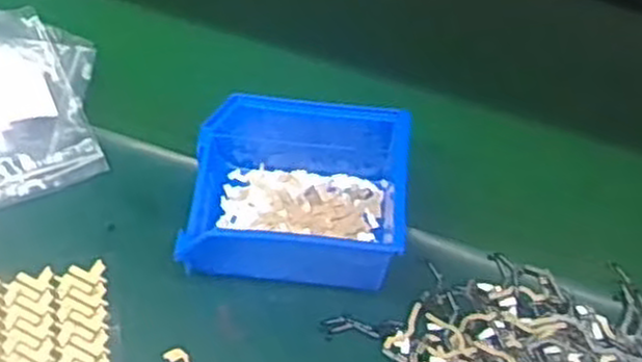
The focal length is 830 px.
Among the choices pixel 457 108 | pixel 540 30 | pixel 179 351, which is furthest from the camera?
pixel 540 30

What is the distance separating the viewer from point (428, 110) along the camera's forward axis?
621 millimetres

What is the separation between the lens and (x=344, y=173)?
59.1 centimetres

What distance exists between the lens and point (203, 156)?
56.6cm

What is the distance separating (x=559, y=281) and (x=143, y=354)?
276 mm

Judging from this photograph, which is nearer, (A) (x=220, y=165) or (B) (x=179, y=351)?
(B) (x=179, y=351)

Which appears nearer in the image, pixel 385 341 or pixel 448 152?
pixel 385 341

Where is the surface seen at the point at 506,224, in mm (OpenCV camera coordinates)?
(132, 31, 590)

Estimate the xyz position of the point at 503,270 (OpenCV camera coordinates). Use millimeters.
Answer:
(121, 60, 553)

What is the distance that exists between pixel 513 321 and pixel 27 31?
405 mm

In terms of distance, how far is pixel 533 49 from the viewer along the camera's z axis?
775 millimetres

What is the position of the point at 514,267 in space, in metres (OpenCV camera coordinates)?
(0.129, 0.058, 0.553)

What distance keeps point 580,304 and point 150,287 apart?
282 millimetres

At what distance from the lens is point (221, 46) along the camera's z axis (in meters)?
0.677

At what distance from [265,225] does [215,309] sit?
2.66 inches

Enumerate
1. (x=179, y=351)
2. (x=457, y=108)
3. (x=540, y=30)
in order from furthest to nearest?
(x=540, y=30)
(x=457, y=108)
(x=179, y=351)

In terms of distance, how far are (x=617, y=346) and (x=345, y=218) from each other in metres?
0.195

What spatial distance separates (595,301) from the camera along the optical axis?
1.781 ft

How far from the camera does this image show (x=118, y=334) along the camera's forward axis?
521 millimetres

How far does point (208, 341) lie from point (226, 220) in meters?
0.088

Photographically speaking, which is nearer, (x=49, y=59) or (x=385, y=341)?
(x=385, y=341)

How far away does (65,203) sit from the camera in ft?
1.888

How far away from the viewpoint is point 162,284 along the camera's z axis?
0.540 metres
